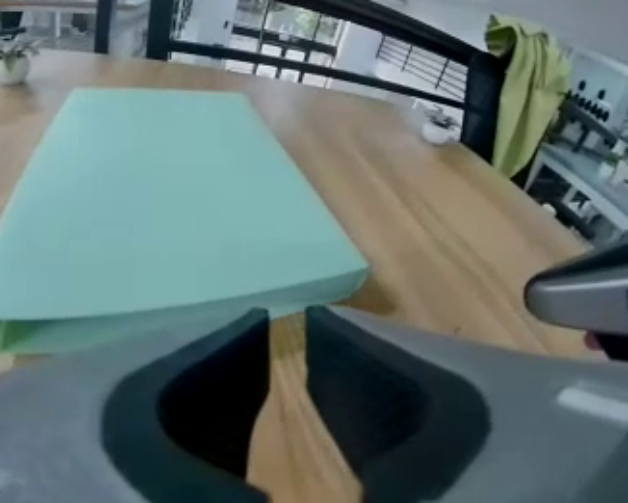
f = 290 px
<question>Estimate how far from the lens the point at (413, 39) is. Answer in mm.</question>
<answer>741 mm.</answer>
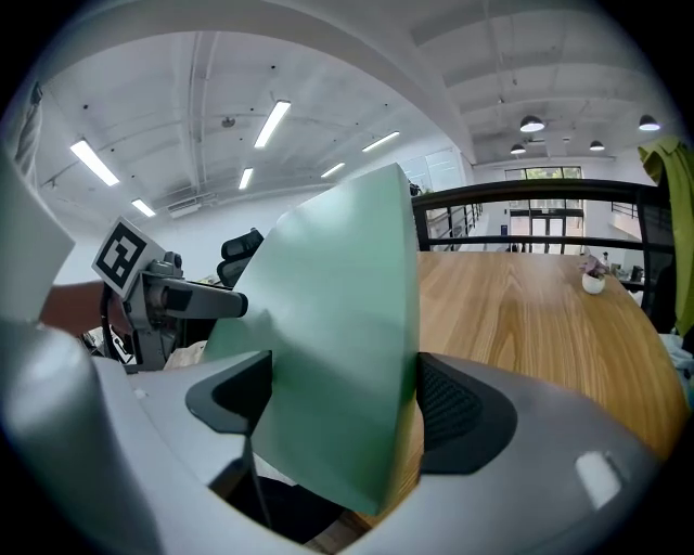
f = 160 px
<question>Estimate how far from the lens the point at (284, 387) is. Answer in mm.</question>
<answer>85 mm.</answer>
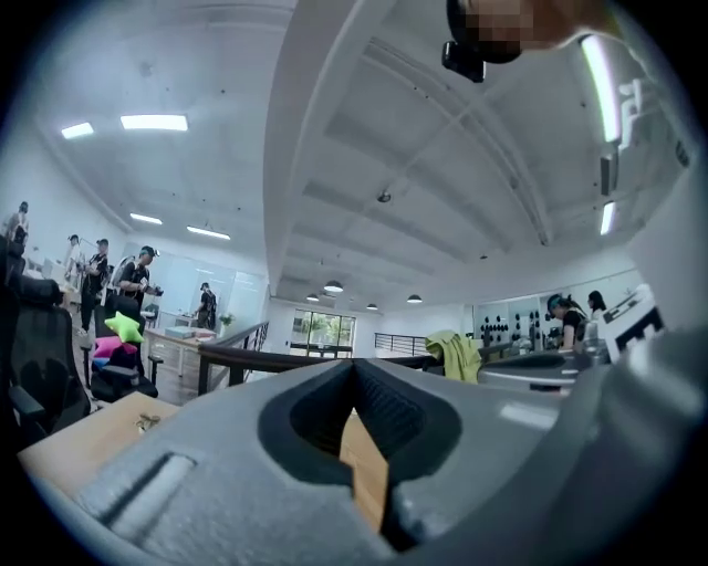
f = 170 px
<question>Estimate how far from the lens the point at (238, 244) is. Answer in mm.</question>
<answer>4581 mm.</answer>
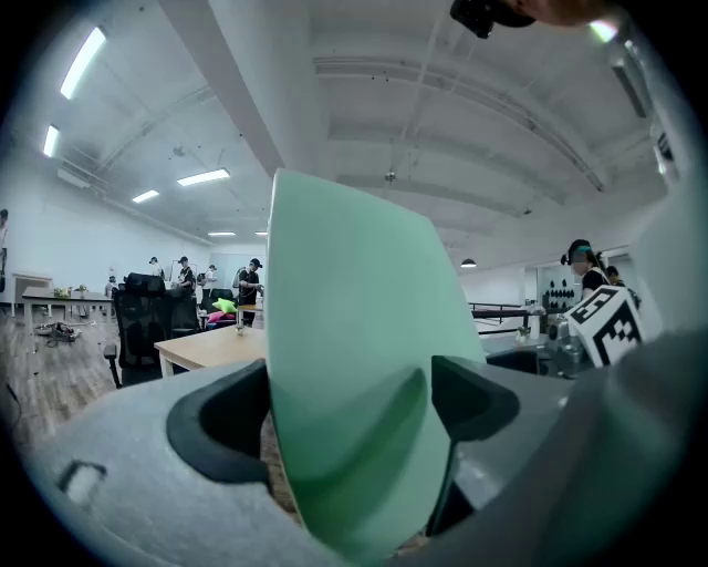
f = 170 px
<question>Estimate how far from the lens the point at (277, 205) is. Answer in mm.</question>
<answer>122 mm.</answer>
